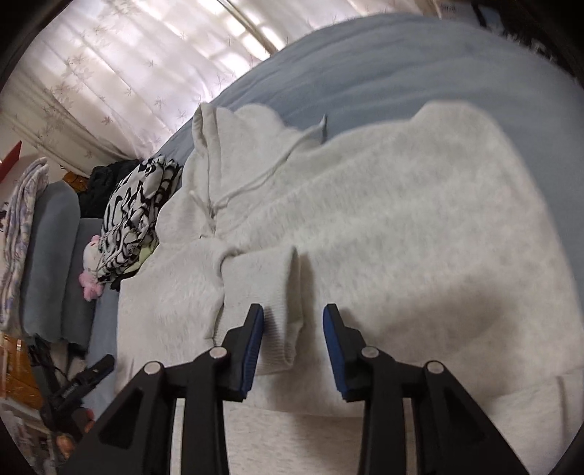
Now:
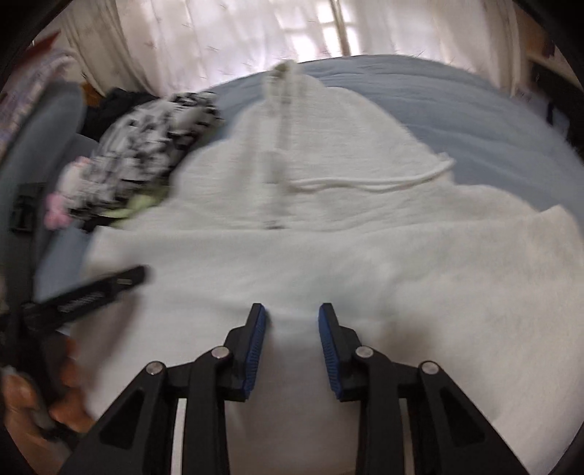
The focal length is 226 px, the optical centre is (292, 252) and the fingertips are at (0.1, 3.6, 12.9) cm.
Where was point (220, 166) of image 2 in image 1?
[175, 212]
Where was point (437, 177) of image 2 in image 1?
[290, 154]
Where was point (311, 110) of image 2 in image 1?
[223, 140]
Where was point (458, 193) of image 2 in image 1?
[304, 159]
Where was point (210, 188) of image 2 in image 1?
[172, 229]
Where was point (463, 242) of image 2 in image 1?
[308, 199]
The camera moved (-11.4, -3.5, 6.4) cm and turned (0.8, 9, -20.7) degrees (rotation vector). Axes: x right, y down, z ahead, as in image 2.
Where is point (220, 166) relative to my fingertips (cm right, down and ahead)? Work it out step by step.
In image 1: (175, 212)
Lens distortion: too large to triangulate
Depth by eye ~ 21.2 cm
Right of the camera ~ -7.5 cm
Down from the camera ~ -8.8 cm
From the fingertips = (right, down, depth) - fingertips = (-7.5, -8.8, 21.2) - (0.1, 3.6, 12.9) = (-7.6, -12.4, 8.3) cm
Between the fingers? no
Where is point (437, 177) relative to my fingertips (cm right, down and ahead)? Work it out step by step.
In image 1: (290, 154)
Lens distortion: too large to triangulate
Depth by eye ~ 14.4 cm
Right of the camera ~ 11.4 cm
Down from the camera ~ -5.9 cm
From the fingertips = (right, down, depth) - fingertips = (11.4, -5.9, 14.4) - (0.1, 3.6, 12.9) = (11.3, -9.5, 1.5) cm
Between the fingers? no
